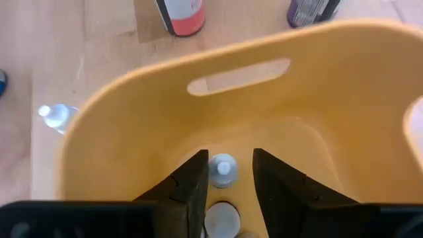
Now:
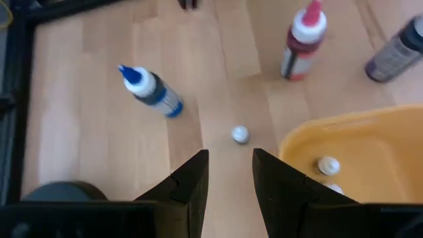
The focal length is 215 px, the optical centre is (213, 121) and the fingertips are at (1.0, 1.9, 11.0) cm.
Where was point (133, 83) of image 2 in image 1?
out of view
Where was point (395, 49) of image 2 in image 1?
out of view
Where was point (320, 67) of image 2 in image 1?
[221, 13]
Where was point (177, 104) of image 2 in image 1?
out of view
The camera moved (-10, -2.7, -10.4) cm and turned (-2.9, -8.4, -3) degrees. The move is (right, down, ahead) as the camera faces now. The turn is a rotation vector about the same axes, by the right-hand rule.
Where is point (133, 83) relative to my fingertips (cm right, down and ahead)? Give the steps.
In image 1: out of view, so can't triangulate
Depth: about 20.9 cm
Right of the camera = (x - centre x) * depth / focal length = (133 - 213) * 20.9 / 215 = -7.8 cm
Down from the camera = (y - centre y) * depth / focal length = (83 - 121) * 20.9 / 215 = -3.7 cm
From the fingertips = (right, down, depth) - fingertips = (-7.8, -3.7, 20.9) - (1.0, 1.9, 11.0) = (-8.8, -5.6, 9.9) cm
Between the fingers? no
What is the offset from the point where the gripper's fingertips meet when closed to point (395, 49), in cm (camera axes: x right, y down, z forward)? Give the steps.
In image 1: out of view, so can't triangulate
Depth: about 21.1 cm
Right of the camera: about 18.2 cm
Down from the camera: about -7.1 cm
From the fingertips = (right, down, depth) - fingertips = (18.2, -7.1, 21.1) - (1.0, 1.9, 11.0) = (17.2, -9.0, 10.1) cm
Between the fingers? no
